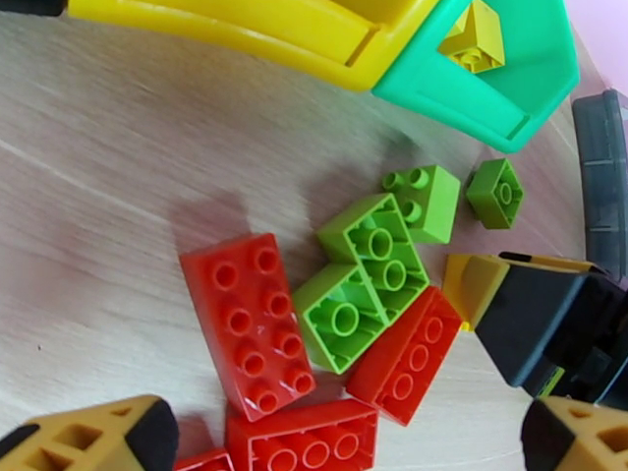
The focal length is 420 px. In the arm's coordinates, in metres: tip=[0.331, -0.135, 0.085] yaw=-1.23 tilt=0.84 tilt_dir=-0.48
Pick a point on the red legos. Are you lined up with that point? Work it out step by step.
Red legos: pixel (250, 324)
Where the gripper would land if lowered vertically: (252, 372)
Gap right in the image ≈ -0.001 m
Gap up in the image ≈ 0.017 m
Image right, in the arm's axes = (cos(yaw), sin(yaw)) = (cos(-1.23), sin(-1.23)) = (0.334, -0.942)
Image up, in the arm's axes = (-sin(yaw), cos(yaw)) = (0.942, 0.334)
Move = gap right * image right + gap up * image up = -0.001 * (0.334, -0.942) + 0.017 * (0.942, 0.334) = (0.016, 0.007) m
Target = tip + move = (0.331, -0.135) + (0.016, 0.007) = (0.347, -0.128) m
Length of the move = sqrt(0.016^2 + 0.007^2) = 0.017 m
Lined up (within 0.02 m)? 0.017 < 0.02, so yes
